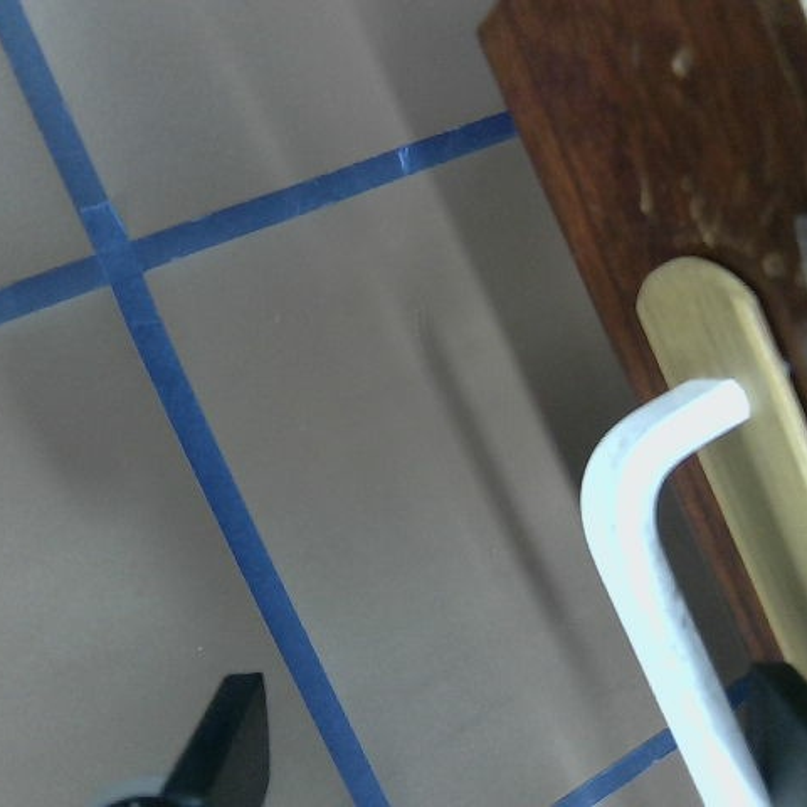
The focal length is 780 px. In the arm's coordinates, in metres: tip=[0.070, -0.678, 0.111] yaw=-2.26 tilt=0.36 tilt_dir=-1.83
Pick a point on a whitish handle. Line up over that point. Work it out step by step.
Whitish handle: pixel (644, 557)
Where the gripper would land: (373, 587)
Error right in the picture ≈ 0.020 m
Error up in the picture ≈ 0.028 m
Picture right, in the arm's axes = (cos(yaw), sin(yaw)) = (cos(-2.26), sin(-2.26)) = (-0.636, -0.772)
Picture up, in the arm's axes = (-sin(yaw), cos(yaw)) = (0.772, -0.636)
Move = error right × picture right + error up × picture up = 0.020 × (-0.636, -0.772) + 0.028 × (0.772, -0.636) = (0.009, -0.033) m
New position = tip + move = (0.070, -0.678) + (0.009, -0.033) = (0.079, -0.711) m
Distance to move = √(0.009² + (-0.033)²) = 0.034 m
Already lined up (within 0.02 m)? 0.034 ≥ 0.02, so no
